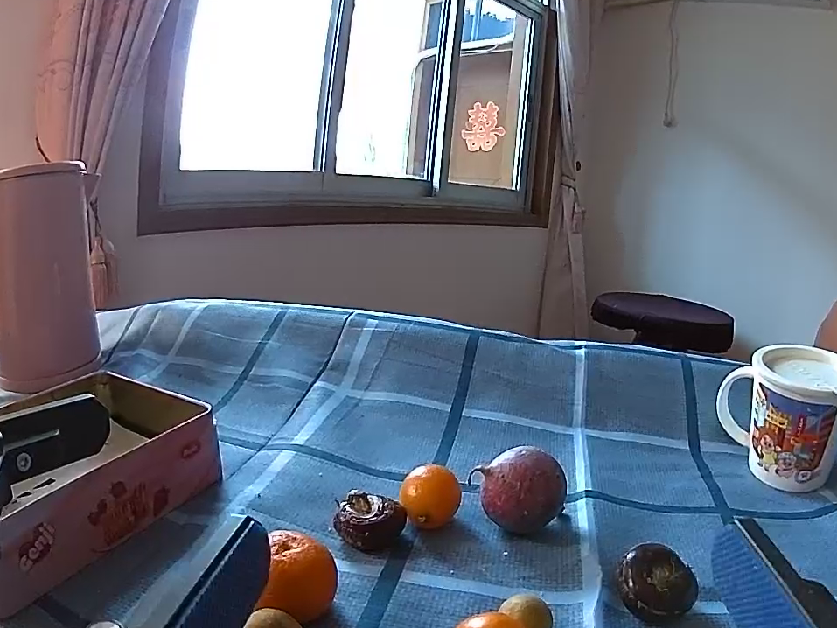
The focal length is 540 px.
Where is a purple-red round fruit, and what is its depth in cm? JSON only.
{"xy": [524, 483], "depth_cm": 29.2}
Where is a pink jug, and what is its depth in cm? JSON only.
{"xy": [38, 294], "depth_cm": 39.2}
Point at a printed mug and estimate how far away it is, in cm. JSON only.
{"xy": [805, 392], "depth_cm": 33.8}
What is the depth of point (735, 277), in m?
2.295
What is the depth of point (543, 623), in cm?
21.7
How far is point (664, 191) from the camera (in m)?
2.415
